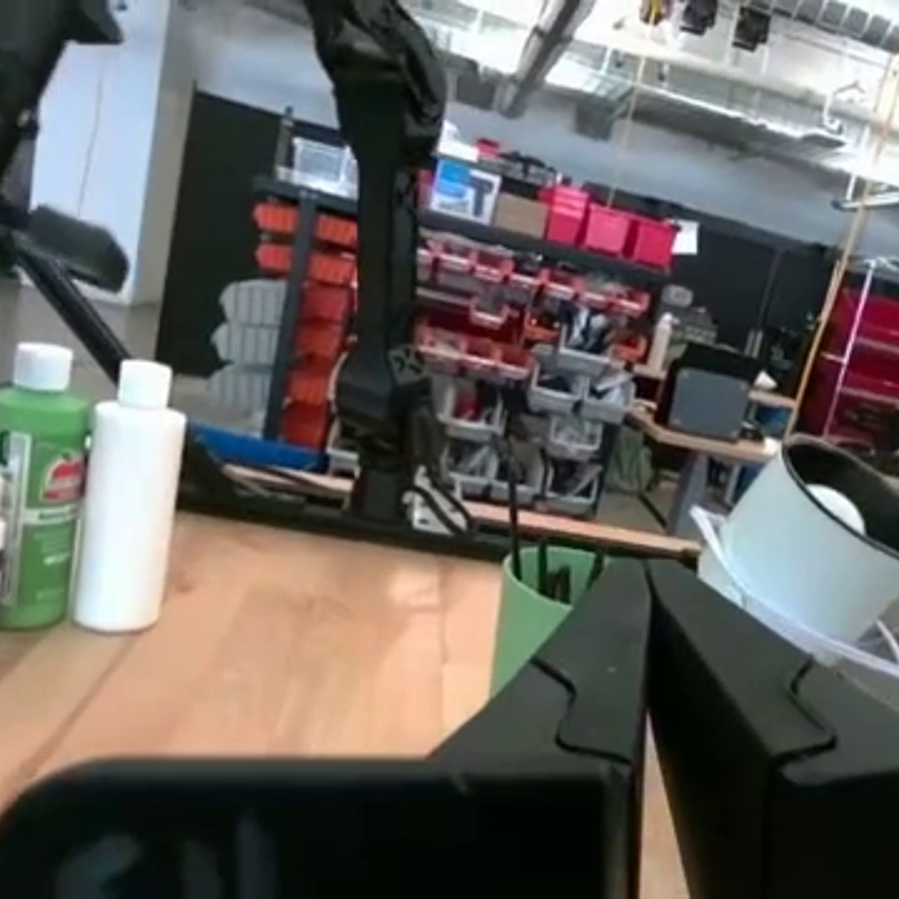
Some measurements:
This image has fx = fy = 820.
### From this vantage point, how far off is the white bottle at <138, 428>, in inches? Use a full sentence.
The distance between the lens and the white bottle at <138, 428> is 18.3 in.

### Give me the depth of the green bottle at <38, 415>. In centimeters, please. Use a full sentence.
From the viewpoint of this photo, the green bottle at <38, 415> is 44.4 cm away.

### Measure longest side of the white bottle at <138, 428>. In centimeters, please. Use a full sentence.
The length of the white bottle at <138, 428> is about 16.3 cm.

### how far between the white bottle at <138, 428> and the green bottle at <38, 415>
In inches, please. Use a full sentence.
The real-world distance between the white bottle at <138, 428> and the green bottle at <38, 415> is approximately 2.0 in.

